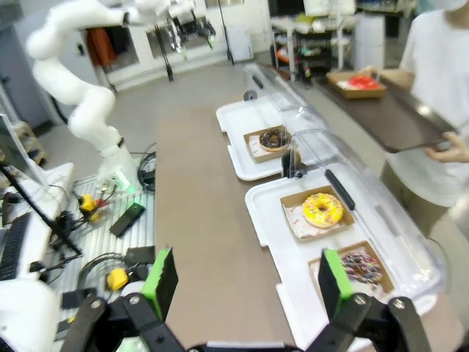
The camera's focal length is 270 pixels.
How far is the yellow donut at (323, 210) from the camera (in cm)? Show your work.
Real size ≈ 9.4 cm
Edges: (303, 210), (343, 210)
Size in pixels = 343 − 303 = 40 px
Depth = focal length × real size ÷ size in pixels = 270 × 9.4 ÷ 40 = 63.5 cm
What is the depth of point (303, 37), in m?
2.650
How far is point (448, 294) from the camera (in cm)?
107.3
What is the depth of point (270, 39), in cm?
391.2
